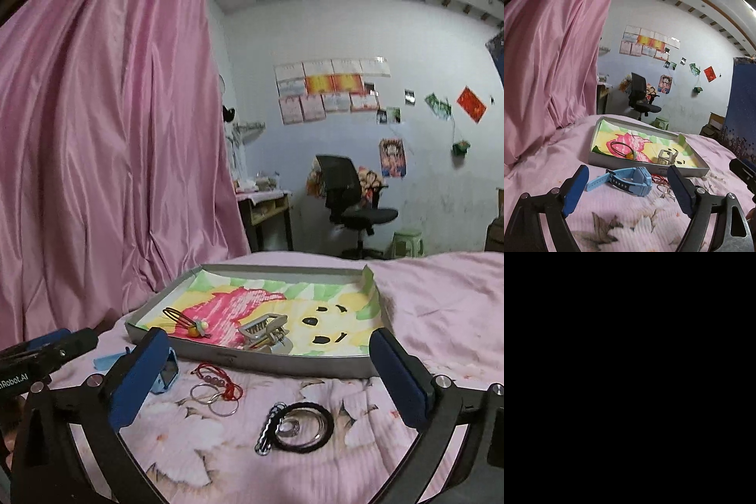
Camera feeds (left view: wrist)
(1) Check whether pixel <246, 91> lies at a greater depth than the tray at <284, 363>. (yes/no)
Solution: Yes
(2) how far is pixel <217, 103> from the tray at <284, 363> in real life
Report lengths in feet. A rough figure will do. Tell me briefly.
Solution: I get 5ft.
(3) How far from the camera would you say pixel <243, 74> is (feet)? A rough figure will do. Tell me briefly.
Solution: Estimated at 7ft.
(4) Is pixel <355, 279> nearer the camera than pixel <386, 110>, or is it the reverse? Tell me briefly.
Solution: Pretty sure it's pixel <355, 279>.
